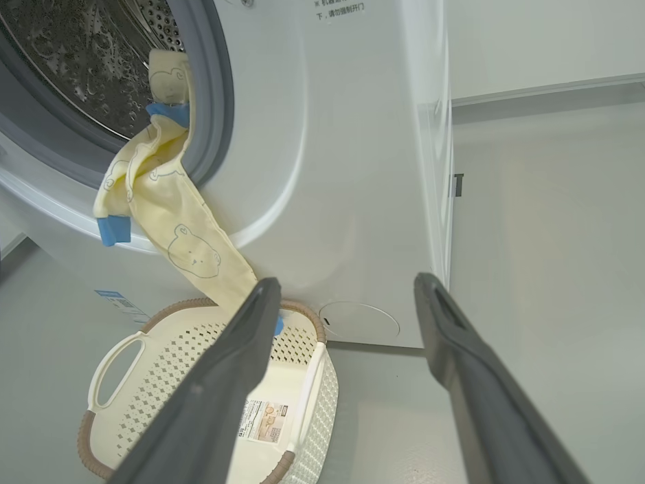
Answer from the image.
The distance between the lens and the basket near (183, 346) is 54.3 cm.
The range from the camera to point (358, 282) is 38.6 cm.
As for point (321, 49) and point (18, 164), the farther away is point (18, 164).
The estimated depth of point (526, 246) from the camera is 57.2 cm.
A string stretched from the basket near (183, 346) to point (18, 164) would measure 31.8 cm.
